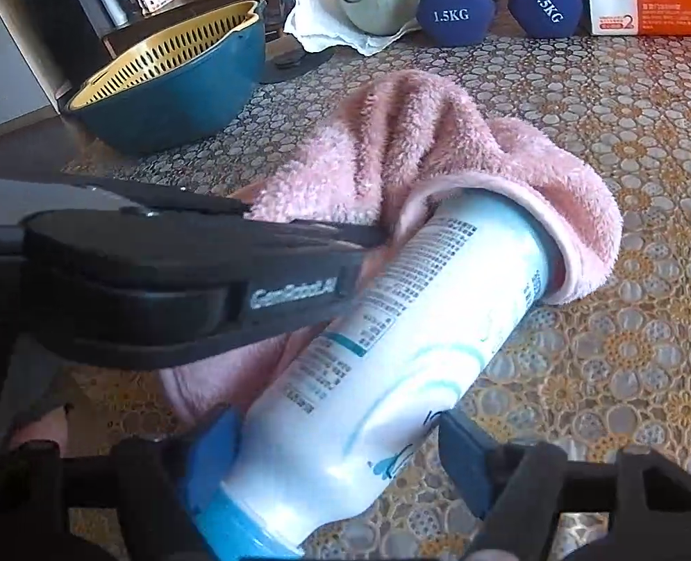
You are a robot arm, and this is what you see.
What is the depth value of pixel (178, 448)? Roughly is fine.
9 cm
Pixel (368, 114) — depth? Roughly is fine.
19 cm
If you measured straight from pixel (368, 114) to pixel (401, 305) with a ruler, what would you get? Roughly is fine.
8 cm
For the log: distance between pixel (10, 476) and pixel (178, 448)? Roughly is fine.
3 cm
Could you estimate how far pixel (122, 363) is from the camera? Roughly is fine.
8 cm
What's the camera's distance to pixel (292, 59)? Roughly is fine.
48 cm
